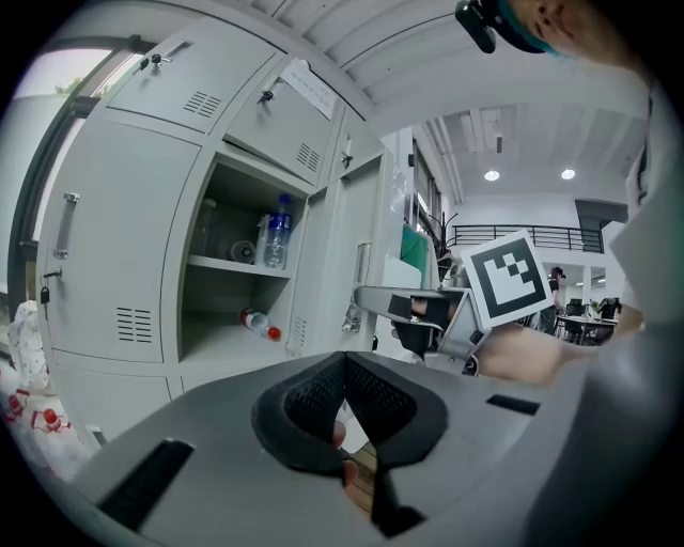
Say the depth of the spot at (281, 172). -> 338 mm
Estimate the distance from the camera to the spot at (395, 344). -> 787 mm
I'd like to know the distance between the spot at (395, 344) and the spot at (468, 150). -> 5690 mm
What depth would a depth sensor at the camera report for the spot at (468, 150)? -> 3241 mm
Give me the depth of the spot at (487, 250). -> 102 mm
